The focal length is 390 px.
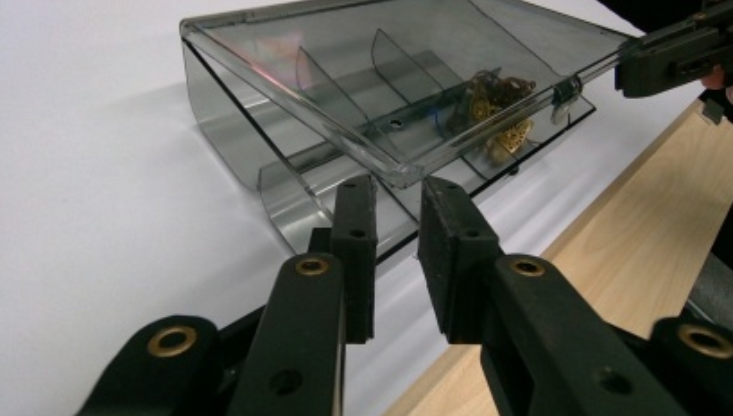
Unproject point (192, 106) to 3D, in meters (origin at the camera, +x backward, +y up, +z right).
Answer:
(-0.184, 0.048, -0.082)

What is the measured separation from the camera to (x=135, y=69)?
0.200m

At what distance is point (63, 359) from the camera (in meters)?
0.125

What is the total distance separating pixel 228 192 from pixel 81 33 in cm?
12.4

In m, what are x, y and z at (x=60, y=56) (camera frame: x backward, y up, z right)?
(-0.191, 0.074, -0.150)

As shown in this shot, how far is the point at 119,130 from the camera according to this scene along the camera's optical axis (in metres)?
0.178

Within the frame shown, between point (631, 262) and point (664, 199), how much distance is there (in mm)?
90

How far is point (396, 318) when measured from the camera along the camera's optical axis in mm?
165

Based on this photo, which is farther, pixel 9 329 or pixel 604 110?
pixel 604 110

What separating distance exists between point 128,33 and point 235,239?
0.141 meters

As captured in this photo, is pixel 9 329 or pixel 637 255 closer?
pixel 9 329

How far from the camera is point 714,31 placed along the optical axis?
0.186 meters

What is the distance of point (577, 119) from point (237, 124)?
0.177m

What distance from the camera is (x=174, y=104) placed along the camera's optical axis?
0.639 ft

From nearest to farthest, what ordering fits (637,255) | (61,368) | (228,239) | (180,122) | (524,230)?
(61,368), (228,239), (180,122), (524,230), (637,255)

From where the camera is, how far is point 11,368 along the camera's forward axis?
0.121 metres

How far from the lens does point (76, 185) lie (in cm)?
15.8

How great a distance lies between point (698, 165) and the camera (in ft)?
1.143

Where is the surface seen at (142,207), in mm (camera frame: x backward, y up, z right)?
(-161, 0, -92)

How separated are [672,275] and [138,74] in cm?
34.4

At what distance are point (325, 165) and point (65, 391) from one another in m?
0.127

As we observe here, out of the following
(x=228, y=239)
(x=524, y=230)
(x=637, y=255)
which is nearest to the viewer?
(x=228, y=239)
